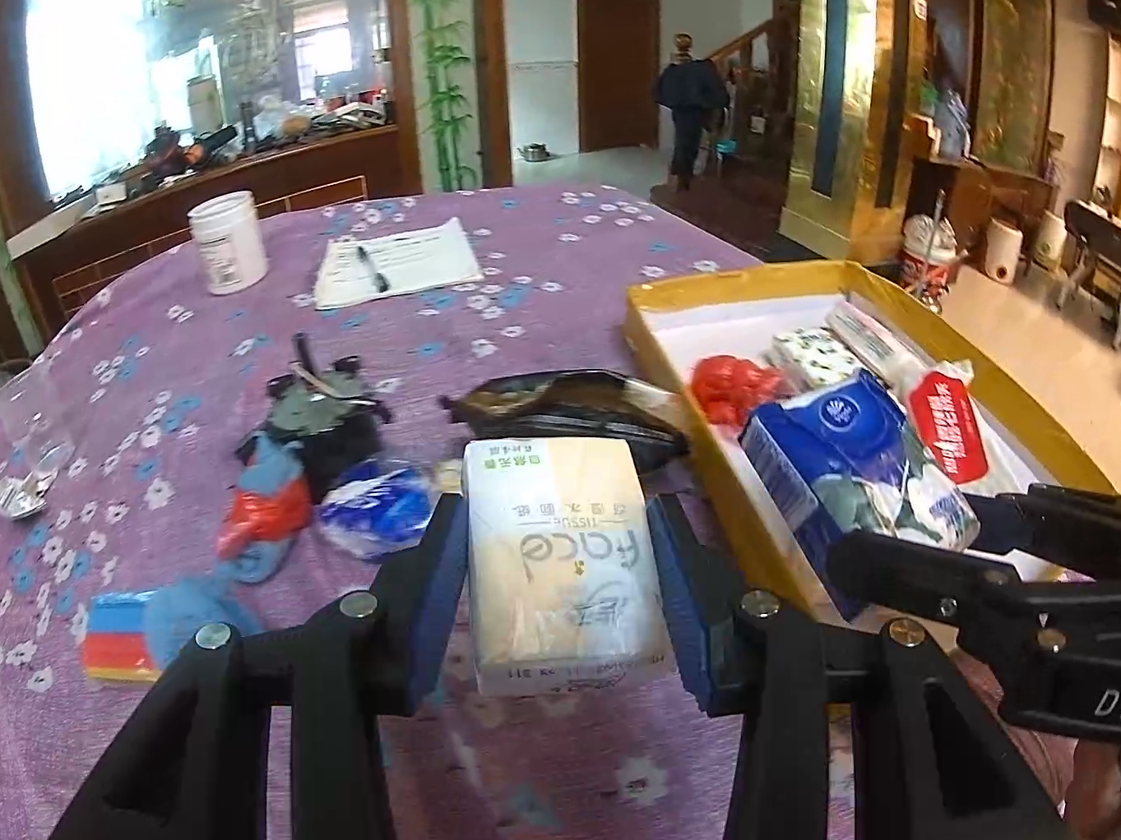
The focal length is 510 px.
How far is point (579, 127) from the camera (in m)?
4.609
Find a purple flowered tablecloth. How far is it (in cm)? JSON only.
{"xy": [150, 412], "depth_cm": 32.0}
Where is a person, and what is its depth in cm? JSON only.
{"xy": [689, 106], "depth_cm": 273.6}
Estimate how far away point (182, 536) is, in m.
0.223
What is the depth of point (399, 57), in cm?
102.6
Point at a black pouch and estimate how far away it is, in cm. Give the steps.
Pixel: (567, 408)
Endpoints: (469, 390), (682, 433)
Size in the image = sqrt((682 - 469)^2 + (433 - 390)^2) = 217 px
Physical size: about 9.8 cm
Distance = focal length * physical size / size in the image = 510 * 9.8 / 217 = 23.0 cm
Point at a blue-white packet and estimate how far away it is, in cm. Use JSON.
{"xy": [377, 509], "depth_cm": 21.8}
